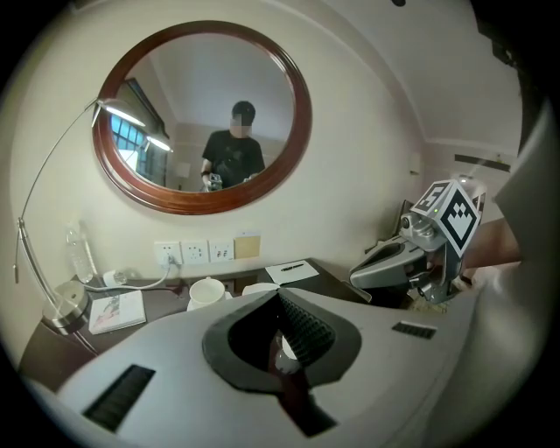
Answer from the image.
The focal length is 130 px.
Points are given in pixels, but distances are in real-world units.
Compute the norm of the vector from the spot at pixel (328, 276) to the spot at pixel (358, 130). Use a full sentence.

The spot at pixel (328, 276) and the spot at pixel (358, 130) are 838 mm apart.

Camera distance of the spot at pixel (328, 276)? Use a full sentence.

The camera depth at the spot at pixel (328, 276) is 533 mm.

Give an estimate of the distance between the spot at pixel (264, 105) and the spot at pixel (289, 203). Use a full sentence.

The actual distance between the spot at pixel (264, 105) and the spot at pixel (289, 203) is close to 391 mm.

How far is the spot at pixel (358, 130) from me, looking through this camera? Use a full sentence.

The camera is separated from the spot at pixel (358, 130) by 626 mm.

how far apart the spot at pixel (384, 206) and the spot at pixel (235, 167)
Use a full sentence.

A string stretched from the spot at pixel (384, 206) to the spot at pixel (235, 167) would measure 1288 mm.

